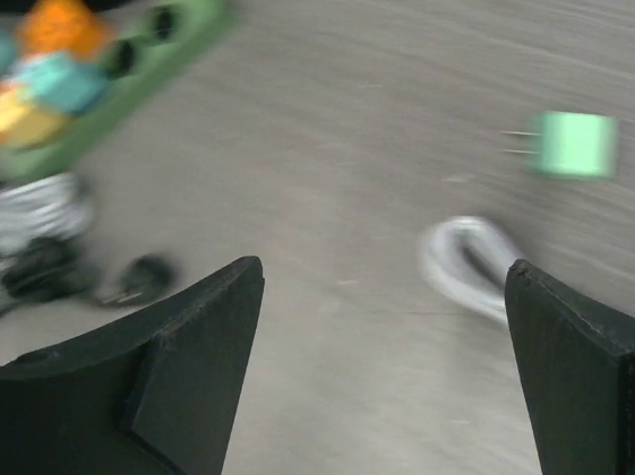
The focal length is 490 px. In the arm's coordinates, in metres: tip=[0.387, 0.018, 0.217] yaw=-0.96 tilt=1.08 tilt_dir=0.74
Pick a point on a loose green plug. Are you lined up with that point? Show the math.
Loose green plug: pixel (576, 146)
Going straight down, the gripper lands at: (453, 288)
Offset right in the image ≈ 0.082 m
Offset up in the image ≈ 0.086 m
Image right, in the arm's axes = (cos(yaw), sin(yaw)) = (cos(-0.96), sin(-0.96)) = (0.574, -0.819)
Image up, in the arm's axes = (-sin(yaw), cos(yaw)) = (0.819, 0.574)
Move = offset right · image right + offset up · image up = 0.082 · (0.574, -0.819) + 0.086 · (0.819, 0.574) = (0.118, -0.018) m
Goal = tip + move = (0.387, 0.018) + (0.118, -0.018) = (0.505, 0.000) m
Length of the move = √(0.118² + (-0.018)²) = 0.119 m
Lined up (within 0.02 m)? 0.119 ≥ 0.02, so no
